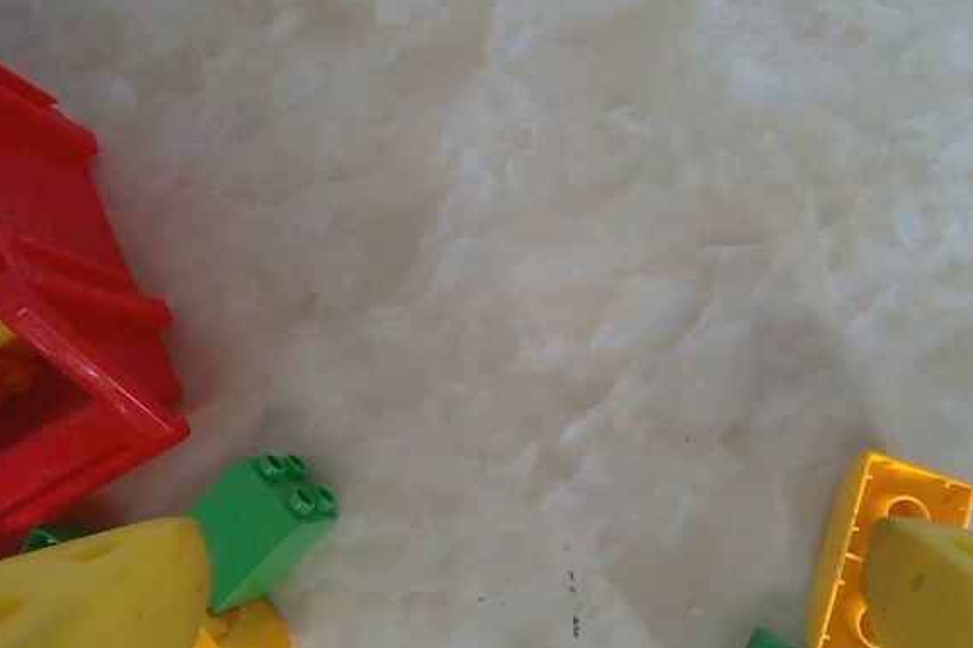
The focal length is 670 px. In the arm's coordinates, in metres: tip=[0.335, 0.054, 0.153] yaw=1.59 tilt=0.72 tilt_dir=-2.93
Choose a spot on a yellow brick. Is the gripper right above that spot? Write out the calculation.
Yellow brick: at (244, 645)
Going straight down, the gripper lands at: (601, 504)
Offset right in the image ≈ -0.112 m
Offset up in the image ≈ -0.042 m
Image right, in the arm's axes = (cos(yaw), sin(yaw)) = (cos(1.59), sin(1.59)) = (-0.019, 1.000)
Image up, in the arm's axes = (-sin(yaw), cos(yaw)) = (-1.000, -0.019)
Move = offset right × image right + offset up × image up = -0.112 × (-0.019, 1.000) + (-0.042) × (-1.000, -0.019) = (0.044, -0.111) m
New position = tip + move = (0.335, 0.054) + (0.044, -0.111) = (0.379, -0.057) m
Length of the move = √(0.044² + (-0.111)²) = 0.119 m
Lined up (within 0.02 m)? 0.119 ≥ 0.02, so no
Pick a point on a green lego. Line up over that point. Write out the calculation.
Green lego: at (262, 514)
Going straight down, the gripper lands at: (601, 504)
Offset right in the image ≈ -0.107 m
Offset up in the image ≈ -0.002 m
Image right, in the arm's axes = (cos(yaw), sin(yaw)) = (cos(1.59), sin(1.59)) = (-0.019, 1.000)
Image up, in the arm's axes = (-sin(yaw), cos(yaw)) = (-1.000, -0.019)
Move = offset right × image right + offset up × image up = -0.107 × (-0.019, 1.000) + (-0.002) × (-1.000, -0.019) = (0.004, -0.107) m
New position = tip + move = (0.335, 0.054) + (0.004, -0.107) = (0.339, -0.053) m
Length of the move = √(0.004² + (-0.107)²) = 0.107 m
Lined up already (within 0.02 m)? 0.107 ≥ 0.02, so no
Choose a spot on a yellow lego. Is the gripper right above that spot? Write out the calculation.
Yellow lego: at (881, 487)
Going straight down, the gripper lands at: (601, 504)
Offset right in the image ≈ 0.088 m
Offset up in the image ≈ 0.006 m
Image right, in the arm's axes = (cos(yaw), sin(yaw)) = (cos(1.59), sin(1.59)) = (-0.019, 1.000)
Image up, in the arm's axes = (-sin(yaw), cos(yaw)) = (-1.000, -0.019)
Move = offset right × image right + offset up × image up = 0.088 × (-0.019, 1.000) + 0.006 × (-1.000, -0.019) = (-0.008, 0.088) m
New position = tip + move = (0.335, 0.054) + (-0.008, 0.088) = (0.327, 0.142) m
Length of the move = √((-0.008)² + 0.088²) = 0.088 m
Lined up (within 0.02 m)? 0.088 ≥ 0.02, so no
